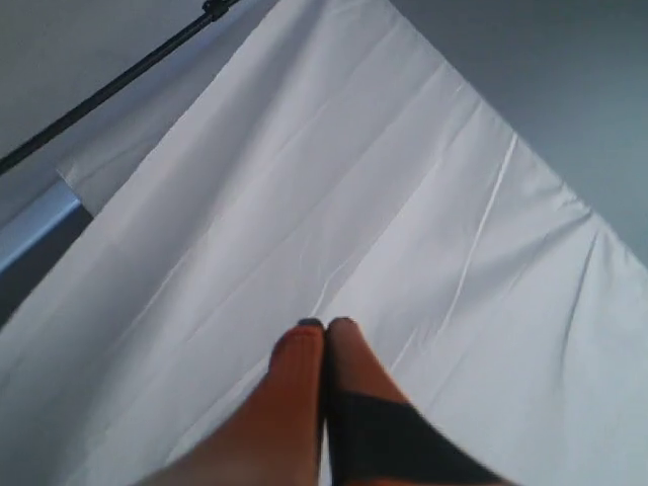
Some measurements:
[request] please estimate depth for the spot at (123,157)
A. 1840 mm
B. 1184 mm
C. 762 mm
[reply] C. 762 mm
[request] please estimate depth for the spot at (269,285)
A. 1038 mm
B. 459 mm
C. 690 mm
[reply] C. 690 mm
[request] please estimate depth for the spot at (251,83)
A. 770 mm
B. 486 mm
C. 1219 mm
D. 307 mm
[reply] A. 770 mm
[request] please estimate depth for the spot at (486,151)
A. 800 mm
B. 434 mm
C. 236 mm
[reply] A. 800 mm
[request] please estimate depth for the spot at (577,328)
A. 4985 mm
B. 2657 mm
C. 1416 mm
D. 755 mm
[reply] D. 755 mm
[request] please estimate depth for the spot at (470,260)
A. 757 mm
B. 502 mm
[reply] A. 757 mm
